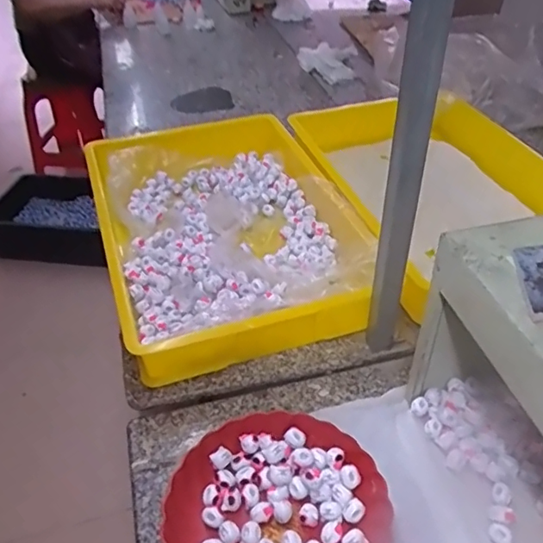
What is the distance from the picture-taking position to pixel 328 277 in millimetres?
877

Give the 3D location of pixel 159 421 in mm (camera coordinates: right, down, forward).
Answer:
(-153, 207, 764)

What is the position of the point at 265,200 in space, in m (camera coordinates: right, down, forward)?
(-0.013, -0.143, 1.116)

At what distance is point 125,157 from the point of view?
3.786 ft

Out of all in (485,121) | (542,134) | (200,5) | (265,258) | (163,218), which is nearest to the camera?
(265,258)

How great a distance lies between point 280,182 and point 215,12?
122.9 cm

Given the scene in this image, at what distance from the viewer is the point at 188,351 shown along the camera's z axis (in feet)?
2.523

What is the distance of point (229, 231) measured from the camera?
91.9 cm

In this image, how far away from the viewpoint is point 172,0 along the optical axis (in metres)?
2.170

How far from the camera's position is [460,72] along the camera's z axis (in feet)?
4.259

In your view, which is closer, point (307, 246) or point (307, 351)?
point (307, 351)

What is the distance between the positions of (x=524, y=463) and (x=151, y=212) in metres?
0.785

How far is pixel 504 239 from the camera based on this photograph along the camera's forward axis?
1.904 ft

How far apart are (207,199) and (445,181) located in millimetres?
498

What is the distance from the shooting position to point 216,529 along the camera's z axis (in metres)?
0.638

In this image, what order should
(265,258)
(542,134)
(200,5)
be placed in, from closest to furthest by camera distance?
(265,258)
(542,134)
(200,5)

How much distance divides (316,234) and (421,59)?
0.492 metres

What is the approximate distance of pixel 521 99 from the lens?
131.1 centimetres

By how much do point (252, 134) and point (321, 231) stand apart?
0.364 meters

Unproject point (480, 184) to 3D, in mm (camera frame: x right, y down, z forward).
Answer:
(444, -184, 1181)

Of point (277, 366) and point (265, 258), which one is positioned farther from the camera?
point (265, 258)

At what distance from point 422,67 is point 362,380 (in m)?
0.443

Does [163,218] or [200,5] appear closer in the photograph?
[163,218]
